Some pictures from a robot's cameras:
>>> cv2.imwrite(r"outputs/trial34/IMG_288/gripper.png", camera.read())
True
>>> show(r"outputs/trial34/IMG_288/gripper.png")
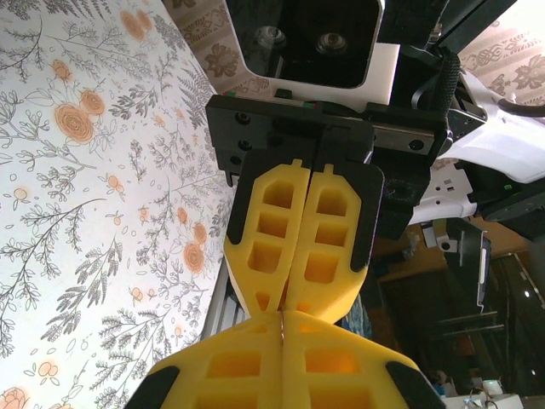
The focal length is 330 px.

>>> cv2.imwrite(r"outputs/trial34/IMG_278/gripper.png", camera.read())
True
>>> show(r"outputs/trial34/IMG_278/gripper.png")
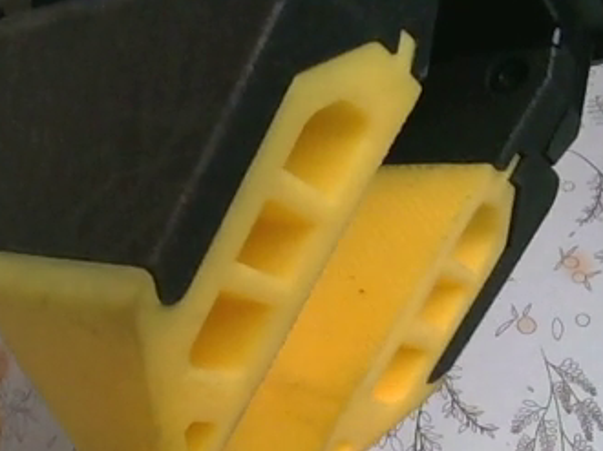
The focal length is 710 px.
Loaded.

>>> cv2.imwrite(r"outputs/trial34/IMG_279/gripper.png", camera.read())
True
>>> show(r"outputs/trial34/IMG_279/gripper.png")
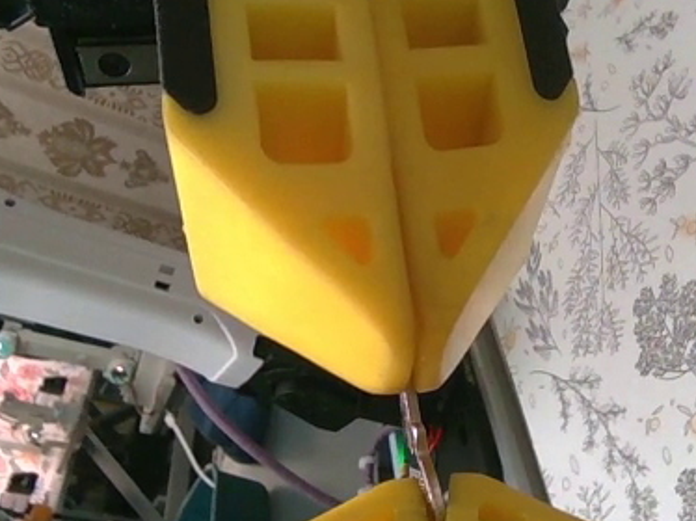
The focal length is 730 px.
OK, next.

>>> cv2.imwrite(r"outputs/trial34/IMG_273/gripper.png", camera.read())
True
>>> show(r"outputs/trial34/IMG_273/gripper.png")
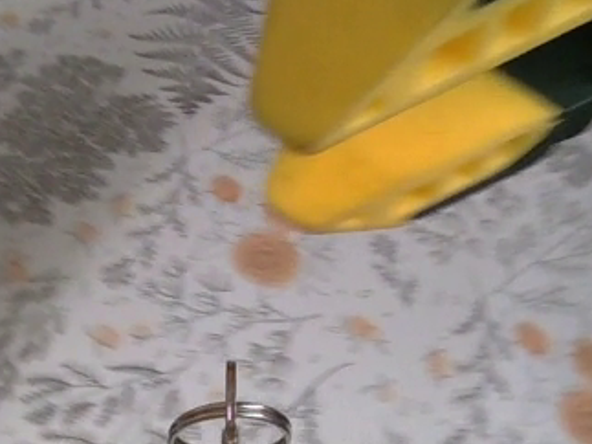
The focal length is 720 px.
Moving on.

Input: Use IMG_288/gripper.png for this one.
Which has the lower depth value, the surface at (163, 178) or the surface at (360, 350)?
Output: The surface at (360, 350).
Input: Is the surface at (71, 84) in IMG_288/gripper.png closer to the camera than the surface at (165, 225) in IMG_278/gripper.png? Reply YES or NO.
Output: NO.
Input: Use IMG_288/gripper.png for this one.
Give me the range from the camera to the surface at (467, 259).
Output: 80.8 centimetres.
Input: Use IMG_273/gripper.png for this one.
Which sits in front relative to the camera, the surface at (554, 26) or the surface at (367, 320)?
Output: The surface at (554, 26).
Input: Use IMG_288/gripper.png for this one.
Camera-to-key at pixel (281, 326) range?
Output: 8.0 centimetres.
